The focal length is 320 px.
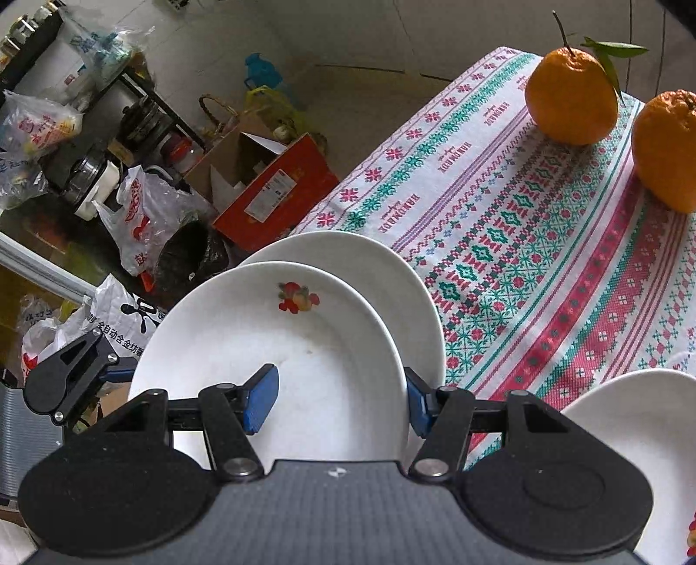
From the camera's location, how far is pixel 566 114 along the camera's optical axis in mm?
161

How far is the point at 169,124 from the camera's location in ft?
3.41

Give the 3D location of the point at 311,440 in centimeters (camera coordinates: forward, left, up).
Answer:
(15.3, 1.3, -7.2)

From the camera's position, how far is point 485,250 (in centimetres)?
19.5

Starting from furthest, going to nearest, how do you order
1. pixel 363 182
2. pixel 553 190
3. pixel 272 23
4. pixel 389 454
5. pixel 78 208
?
pixel 272 23 → pixel 78 208 → pixel 363 182 → pixel 553 190 → pixel 389 454

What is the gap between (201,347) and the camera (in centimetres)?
18.5

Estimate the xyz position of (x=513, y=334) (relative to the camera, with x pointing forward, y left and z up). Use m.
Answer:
(0.168, -0.103, -0.021)

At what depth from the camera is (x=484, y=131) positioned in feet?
0.75

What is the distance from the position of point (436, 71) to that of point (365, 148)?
409mm

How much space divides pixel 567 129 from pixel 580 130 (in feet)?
0.03

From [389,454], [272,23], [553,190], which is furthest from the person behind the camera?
[272,23]

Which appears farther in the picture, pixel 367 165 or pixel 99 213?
pixel 99 213

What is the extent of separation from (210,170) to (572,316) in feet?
3.21

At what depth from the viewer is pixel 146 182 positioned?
0.90m

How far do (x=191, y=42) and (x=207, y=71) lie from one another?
7.10 inches

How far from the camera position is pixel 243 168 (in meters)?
0.93

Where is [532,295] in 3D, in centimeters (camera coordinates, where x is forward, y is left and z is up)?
(17.1, -11.8, 0.2)

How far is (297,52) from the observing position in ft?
4.26

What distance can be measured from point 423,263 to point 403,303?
0.06m

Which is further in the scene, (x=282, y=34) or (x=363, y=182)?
(x=282, y=34)

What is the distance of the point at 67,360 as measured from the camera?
17.6 cm

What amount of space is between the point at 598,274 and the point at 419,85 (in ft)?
3.99

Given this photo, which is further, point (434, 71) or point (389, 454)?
point (434, 71)
